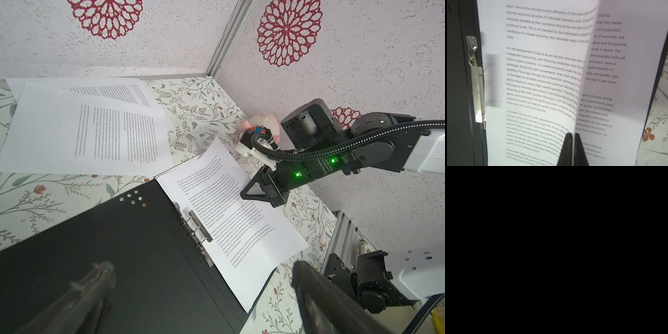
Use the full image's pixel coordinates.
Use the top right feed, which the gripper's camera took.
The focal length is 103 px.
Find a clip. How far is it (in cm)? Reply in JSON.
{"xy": [477, 93], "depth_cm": 12.5}
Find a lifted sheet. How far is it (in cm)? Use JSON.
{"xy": [538, 70], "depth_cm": 12.9}
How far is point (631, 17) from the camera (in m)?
0.102
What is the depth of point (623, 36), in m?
0.107
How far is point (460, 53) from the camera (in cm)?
14.7
